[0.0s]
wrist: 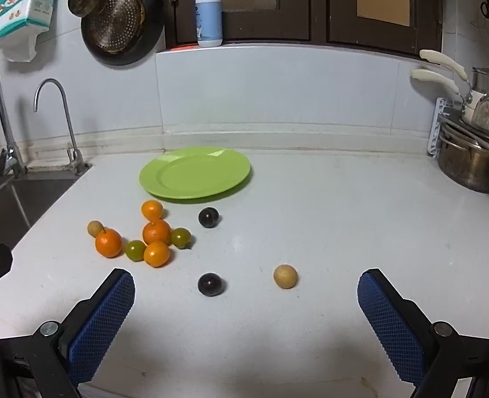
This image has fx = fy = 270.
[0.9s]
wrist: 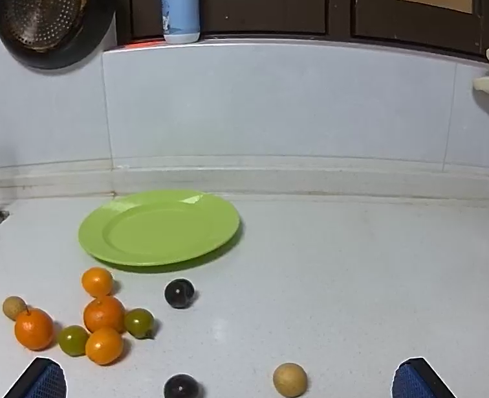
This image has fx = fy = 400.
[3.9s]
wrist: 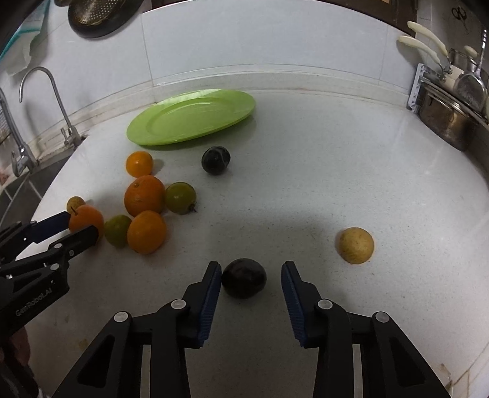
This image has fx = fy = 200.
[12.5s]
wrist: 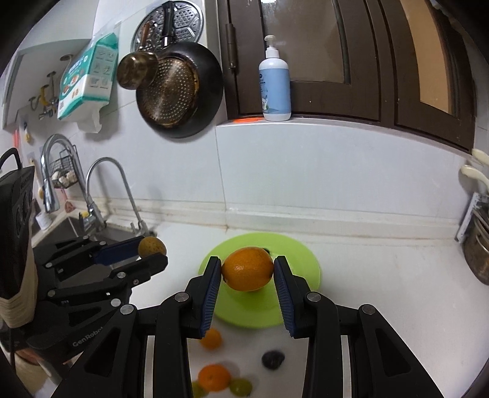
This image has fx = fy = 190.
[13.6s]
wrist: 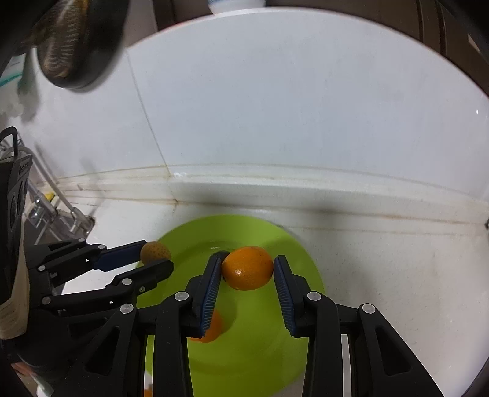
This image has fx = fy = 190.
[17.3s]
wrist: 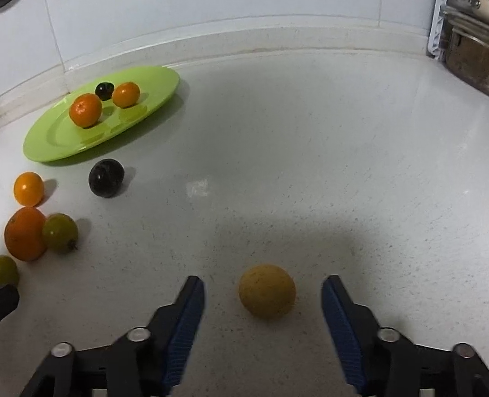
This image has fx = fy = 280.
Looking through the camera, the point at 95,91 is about thirty-two centimetres away.
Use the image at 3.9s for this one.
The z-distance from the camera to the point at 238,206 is eighteen centimetres.
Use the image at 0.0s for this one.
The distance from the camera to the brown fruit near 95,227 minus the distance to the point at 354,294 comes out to nine centimetres.
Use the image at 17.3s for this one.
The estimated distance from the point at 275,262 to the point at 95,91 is thirty-three centimetres.
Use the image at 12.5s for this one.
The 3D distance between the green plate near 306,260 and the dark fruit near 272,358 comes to nineteen centimetres.
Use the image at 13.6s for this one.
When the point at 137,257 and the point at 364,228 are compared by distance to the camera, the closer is the point at 137,257.
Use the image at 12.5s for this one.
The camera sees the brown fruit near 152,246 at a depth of fifteen centimetres.
